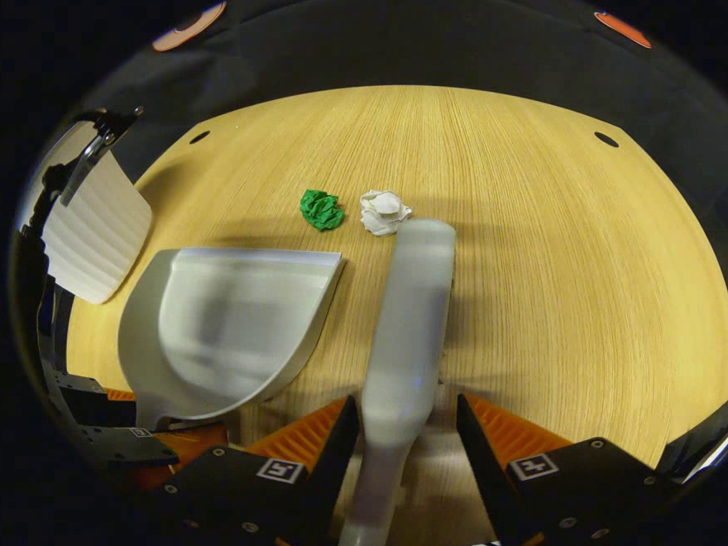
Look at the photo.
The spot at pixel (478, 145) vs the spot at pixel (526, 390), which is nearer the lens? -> The spot at pixel (526, 390).
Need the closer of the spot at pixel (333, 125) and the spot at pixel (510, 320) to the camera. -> The spot at pixel (510, 320).
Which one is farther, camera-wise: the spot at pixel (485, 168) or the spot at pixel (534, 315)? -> The spot at pixel (485, 168).
